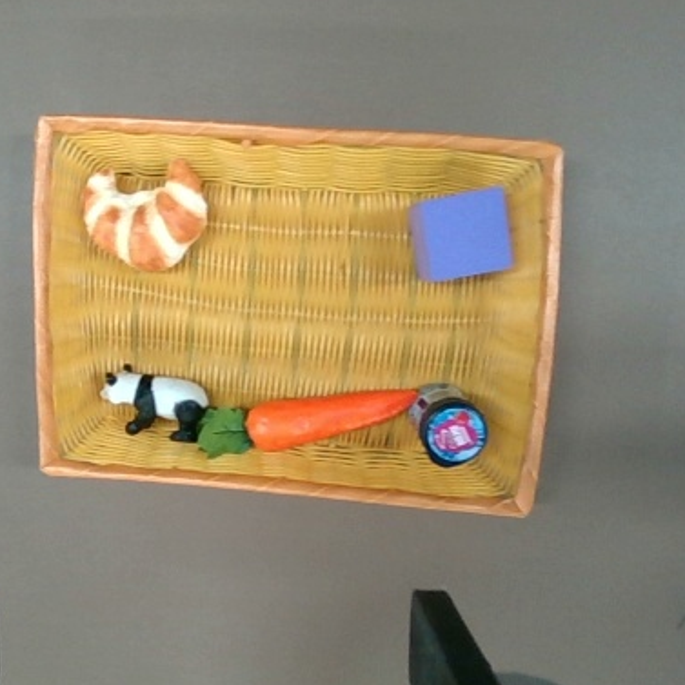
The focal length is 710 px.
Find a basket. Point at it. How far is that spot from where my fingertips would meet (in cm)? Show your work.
Where the fingertips would meet: at (203, 632), depth: about 16.4 cm
Basket: at (297, 298), depth: about 59.7 cm
Forward = object depth - fingertip depth = 59.7 - 16.4 = 43.3 cm
Right of the fingertips: about 5.2 cm
Down from the fingertips: about -11.9 cm
Distance = sqrt(forward^2 + right^2 + down^2) = sqrt(43.3^2 + 5.2^2 + (-11.9)^2) = 45.2 cm
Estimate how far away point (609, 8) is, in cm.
55.1
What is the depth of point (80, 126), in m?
0.54
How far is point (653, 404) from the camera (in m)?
0.59
